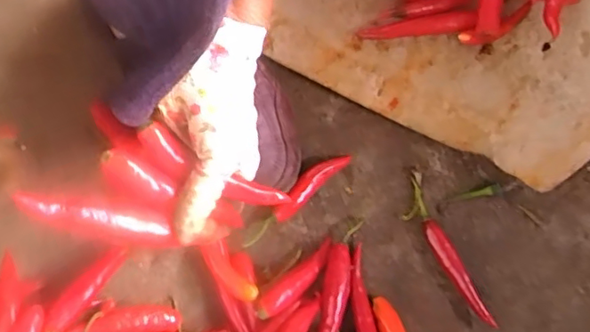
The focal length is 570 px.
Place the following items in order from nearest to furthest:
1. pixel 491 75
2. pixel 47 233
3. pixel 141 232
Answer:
pixel 141 232
pixel 47 233
pixel 491 75

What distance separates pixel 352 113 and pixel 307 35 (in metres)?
0.079

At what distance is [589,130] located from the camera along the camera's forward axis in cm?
44.7

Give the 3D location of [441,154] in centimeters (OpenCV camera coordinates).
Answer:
(12.5, -1.1, 50.4)

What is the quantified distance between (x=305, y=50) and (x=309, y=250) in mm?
168

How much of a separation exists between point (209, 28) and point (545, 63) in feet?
1.174

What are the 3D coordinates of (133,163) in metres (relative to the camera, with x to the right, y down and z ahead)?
(-0.097, -0.002, 0.336)

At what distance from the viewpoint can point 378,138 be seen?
50.0 cm

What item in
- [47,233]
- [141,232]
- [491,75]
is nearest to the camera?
[141,232]

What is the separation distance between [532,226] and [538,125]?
8.5 cm

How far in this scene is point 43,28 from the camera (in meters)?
0.483

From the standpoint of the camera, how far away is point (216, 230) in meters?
0.368

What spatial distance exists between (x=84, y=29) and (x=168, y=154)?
0.205 meters

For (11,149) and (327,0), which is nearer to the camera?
(11,149)

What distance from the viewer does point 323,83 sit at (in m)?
0.489

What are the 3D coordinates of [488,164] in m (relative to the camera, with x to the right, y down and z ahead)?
(0.162, -0.003, 0.498)

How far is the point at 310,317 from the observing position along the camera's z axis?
0.453m

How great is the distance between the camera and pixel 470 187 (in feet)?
1.649

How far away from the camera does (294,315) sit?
44.2cm

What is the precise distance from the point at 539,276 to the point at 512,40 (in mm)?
201

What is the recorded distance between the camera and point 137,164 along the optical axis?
33.8 cm

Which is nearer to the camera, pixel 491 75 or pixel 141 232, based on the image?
pixel 141 232

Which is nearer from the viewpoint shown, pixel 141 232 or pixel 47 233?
pixel 141 232
